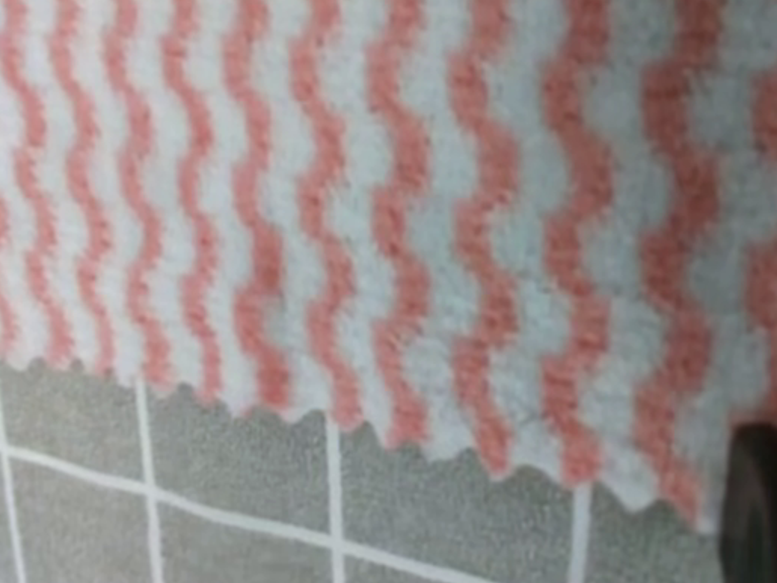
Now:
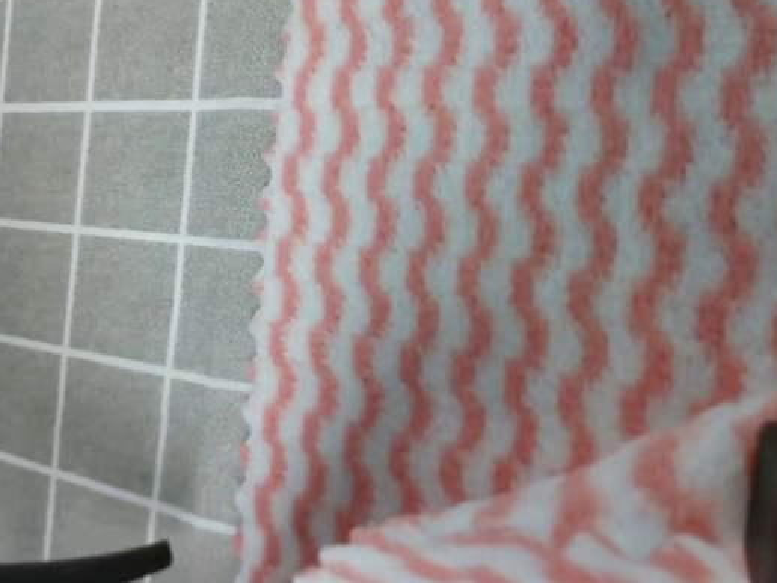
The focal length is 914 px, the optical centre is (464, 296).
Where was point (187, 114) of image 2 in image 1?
out of view
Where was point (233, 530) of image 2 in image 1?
out of view
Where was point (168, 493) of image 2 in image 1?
out of view
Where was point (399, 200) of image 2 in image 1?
out of view
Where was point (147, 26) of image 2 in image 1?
out of view
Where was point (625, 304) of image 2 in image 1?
out of view
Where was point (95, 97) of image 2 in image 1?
out of view
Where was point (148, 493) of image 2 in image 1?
out of view
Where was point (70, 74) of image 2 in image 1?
out of view
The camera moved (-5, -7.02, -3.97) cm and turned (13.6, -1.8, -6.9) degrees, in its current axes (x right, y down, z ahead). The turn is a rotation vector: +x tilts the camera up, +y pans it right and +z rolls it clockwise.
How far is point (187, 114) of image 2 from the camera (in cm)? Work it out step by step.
In image 1: out of view, so can't triangulate
Estimated depth ≈ 26.8 cm
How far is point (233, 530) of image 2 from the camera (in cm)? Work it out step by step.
In image 1: out of view, so can't triangulate
Estimated depth ≈ 25.2 cm
